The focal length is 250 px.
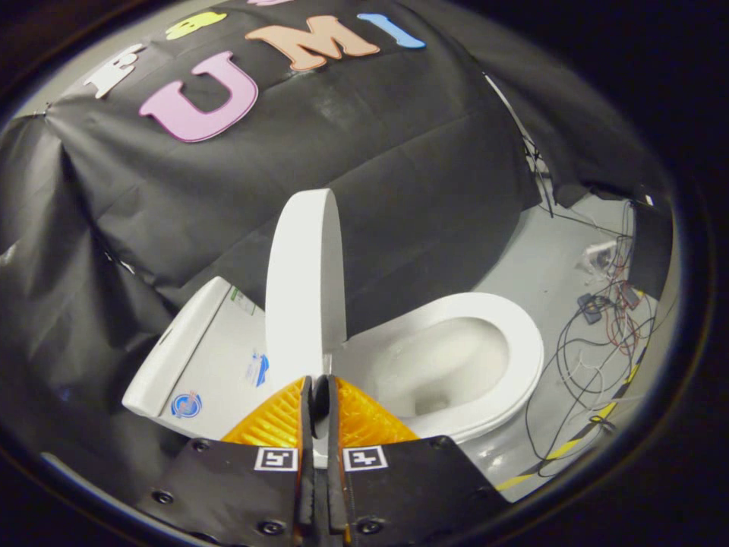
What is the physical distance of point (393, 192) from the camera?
676mm

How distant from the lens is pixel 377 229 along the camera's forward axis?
2.321ft

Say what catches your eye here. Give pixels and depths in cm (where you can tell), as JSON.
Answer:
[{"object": "tank", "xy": [196, 356], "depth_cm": 28.6}, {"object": "toilet lid", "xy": [304, 284]}]

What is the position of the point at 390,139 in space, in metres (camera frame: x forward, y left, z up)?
(0.608, -0.090, 0.433)

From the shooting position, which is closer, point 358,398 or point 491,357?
point 358,398

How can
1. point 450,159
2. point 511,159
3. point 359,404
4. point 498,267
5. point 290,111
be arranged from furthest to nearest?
point 498,267, point 511,159, point 450,159, point 290,111, point 359,404

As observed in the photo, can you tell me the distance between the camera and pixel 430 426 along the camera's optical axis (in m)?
0.29

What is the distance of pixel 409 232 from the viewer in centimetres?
74.1

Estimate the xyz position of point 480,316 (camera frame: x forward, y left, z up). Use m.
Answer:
(0.417, -0.215, -0.086)

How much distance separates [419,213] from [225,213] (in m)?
0.55

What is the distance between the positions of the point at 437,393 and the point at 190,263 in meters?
0.75

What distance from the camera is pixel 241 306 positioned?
448mm

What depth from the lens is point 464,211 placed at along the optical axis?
0.77m

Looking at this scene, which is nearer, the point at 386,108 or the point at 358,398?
the point at 358,398

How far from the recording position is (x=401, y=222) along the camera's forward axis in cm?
72.1

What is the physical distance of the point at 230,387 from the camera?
306mm

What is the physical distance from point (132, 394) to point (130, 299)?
375mm

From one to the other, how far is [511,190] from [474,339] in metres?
0.73
